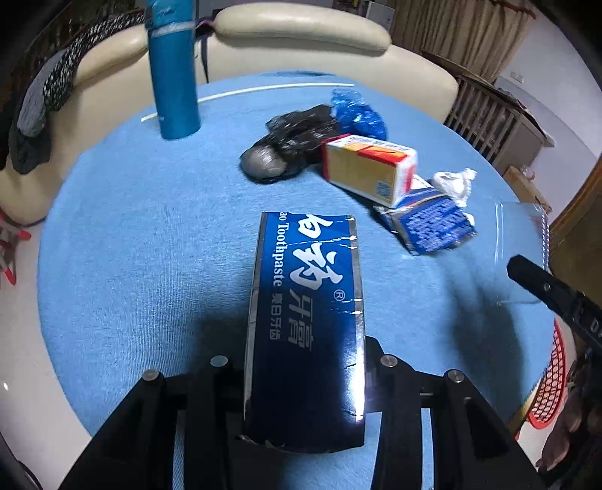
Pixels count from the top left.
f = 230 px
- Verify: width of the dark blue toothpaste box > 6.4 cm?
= no
